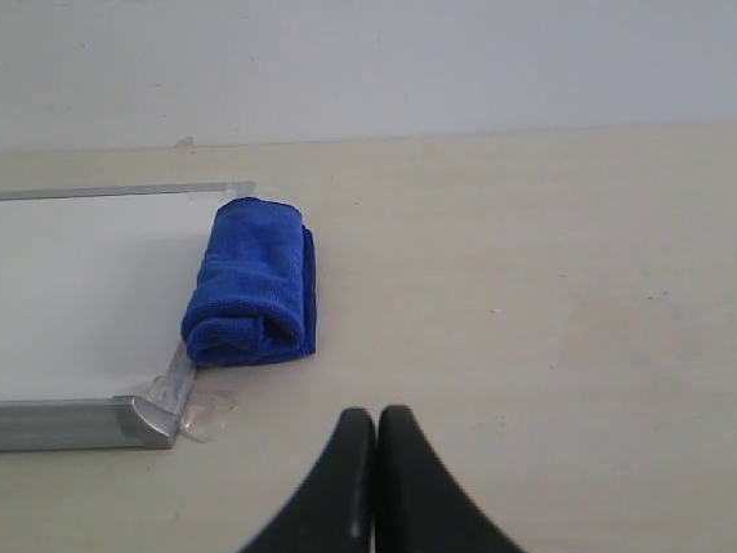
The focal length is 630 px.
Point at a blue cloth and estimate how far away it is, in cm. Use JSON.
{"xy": [251, 308], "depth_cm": 37.4}
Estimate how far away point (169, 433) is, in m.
0.34
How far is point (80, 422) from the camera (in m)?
0.34
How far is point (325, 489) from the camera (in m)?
0.09
